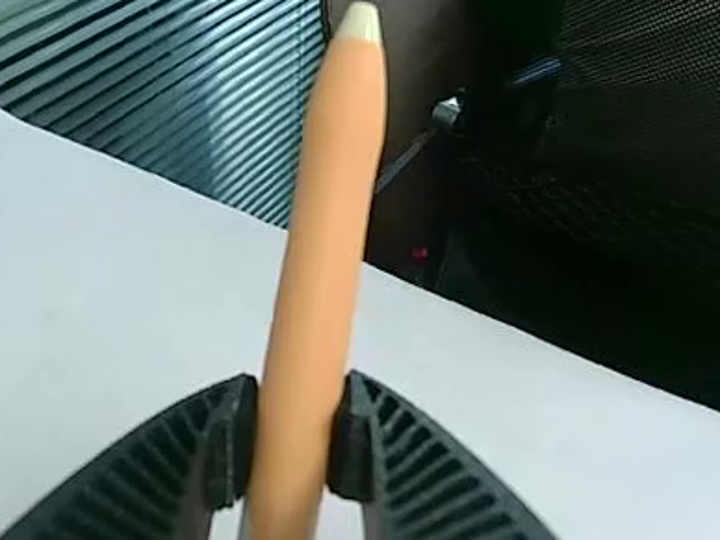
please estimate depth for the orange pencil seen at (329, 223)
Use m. around 0.132 meters
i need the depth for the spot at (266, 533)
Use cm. around 13.1 centimeters
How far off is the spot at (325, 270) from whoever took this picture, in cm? around 13.2 centimeters
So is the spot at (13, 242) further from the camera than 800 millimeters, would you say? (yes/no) no
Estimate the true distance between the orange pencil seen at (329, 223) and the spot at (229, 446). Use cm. around 3.8 centimeters
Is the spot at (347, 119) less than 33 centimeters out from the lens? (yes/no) yes
